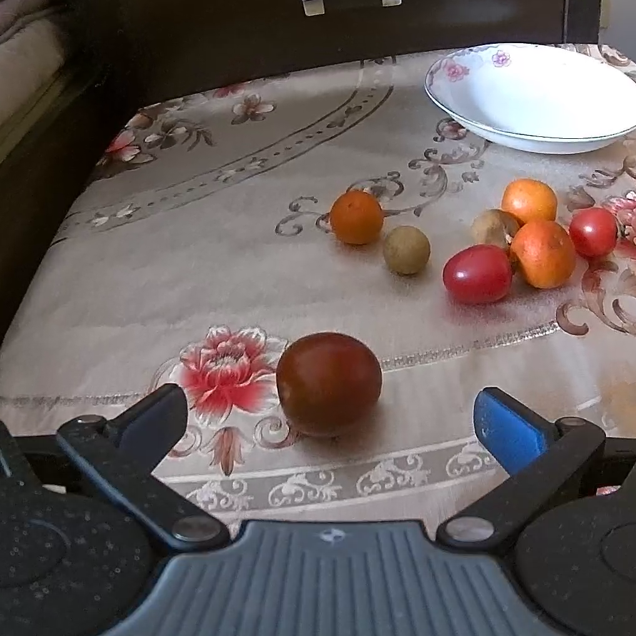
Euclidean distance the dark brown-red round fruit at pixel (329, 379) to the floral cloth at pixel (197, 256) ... 0.15 m
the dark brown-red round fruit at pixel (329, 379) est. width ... 0.04 m
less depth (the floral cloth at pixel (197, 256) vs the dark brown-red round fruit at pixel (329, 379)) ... the dark brown-red round fruit
